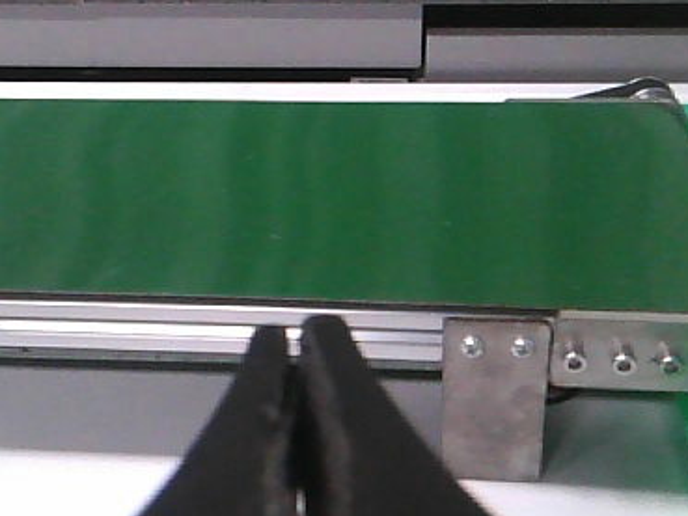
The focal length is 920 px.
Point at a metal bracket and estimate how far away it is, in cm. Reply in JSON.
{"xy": [493, 356], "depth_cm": 29.8}
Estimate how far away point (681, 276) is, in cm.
30.5
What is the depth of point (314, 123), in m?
0.414
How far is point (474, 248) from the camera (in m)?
0.325
